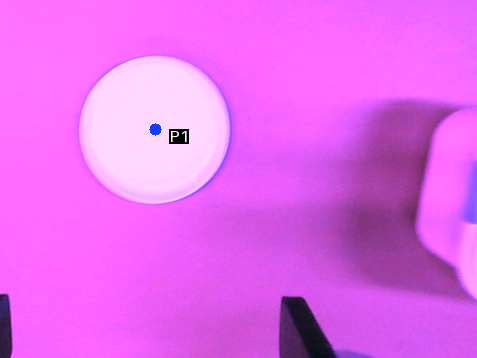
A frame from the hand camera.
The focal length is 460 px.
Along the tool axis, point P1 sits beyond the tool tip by 435 mm.
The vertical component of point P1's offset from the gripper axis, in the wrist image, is 50 mm up.
